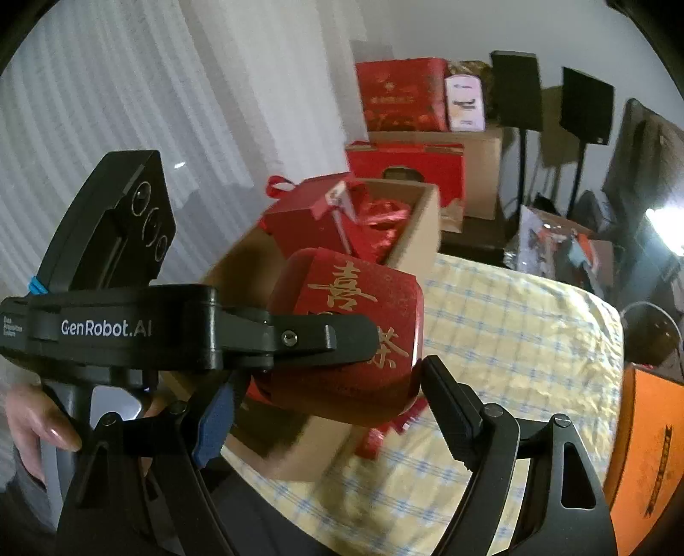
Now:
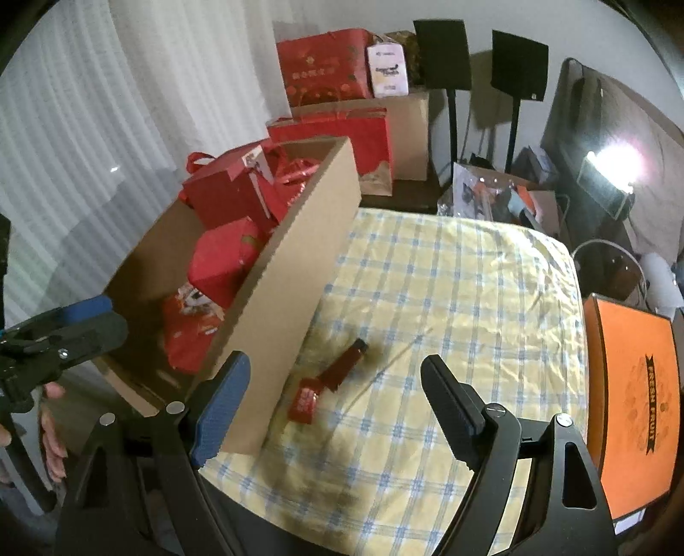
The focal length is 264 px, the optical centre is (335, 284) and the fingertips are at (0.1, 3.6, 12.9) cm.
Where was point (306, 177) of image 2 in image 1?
[393, 223]
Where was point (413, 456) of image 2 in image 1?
[456, 497]
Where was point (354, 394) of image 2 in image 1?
[417, 438]
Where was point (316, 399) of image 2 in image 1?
[382, 439]
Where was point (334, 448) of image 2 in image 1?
[390, 483]
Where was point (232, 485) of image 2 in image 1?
[288, 504]
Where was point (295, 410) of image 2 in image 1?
[362, 447]
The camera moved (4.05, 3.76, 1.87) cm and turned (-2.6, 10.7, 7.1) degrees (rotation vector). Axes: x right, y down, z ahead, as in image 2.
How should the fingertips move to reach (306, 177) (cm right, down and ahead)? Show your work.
Same point in image 1: (393, 223)
Lens distortion: too large to triangulate
Depth by eye: about 32.7 cm
Right of the camera: about -3.8 cm
Down from the camera: about -14.1 cm
Offset = (right, down, depth) - fingertips = (-3.8, -14.1, 32.7) - (0.1, 3.6, 12.9) = (-3.9, -17.7, 19.8) cm
Is that point where the fingertips would close? no
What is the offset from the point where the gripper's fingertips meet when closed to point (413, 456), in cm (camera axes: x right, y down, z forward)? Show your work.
Same point in image 1: (456, 497)
Lens distortion: too large to triangulate
Depth by eye: about 18.7 cm
Right of the camera: about 6.8 cm
Down from the camera: about 15.0 cm
Offset = (right, down, depth) - fingertips = (6.8, 15.0, 18.7) - (0.1, 3.6, 12.9) = (6.7, 11.4, 5.8) cm
Is that point where the fingertips would close? no
